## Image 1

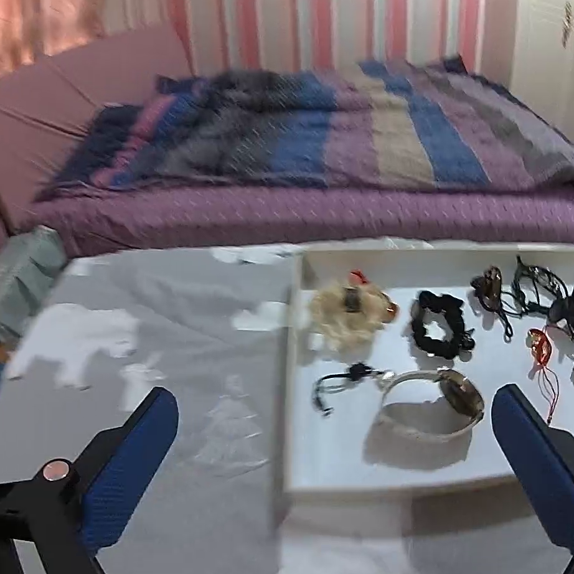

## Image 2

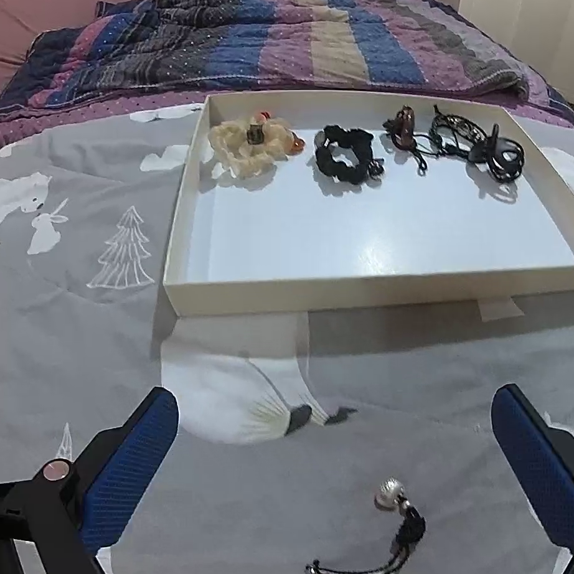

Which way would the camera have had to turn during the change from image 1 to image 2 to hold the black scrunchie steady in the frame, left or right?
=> left
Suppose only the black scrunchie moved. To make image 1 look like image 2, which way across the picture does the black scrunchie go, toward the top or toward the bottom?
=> toward the top
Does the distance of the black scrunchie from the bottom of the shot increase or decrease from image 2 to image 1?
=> decrease
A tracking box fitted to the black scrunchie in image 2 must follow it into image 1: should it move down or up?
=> down
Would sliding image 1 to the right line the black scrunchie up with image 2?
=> no
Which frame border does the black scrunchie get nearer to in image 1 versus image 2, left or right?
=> right
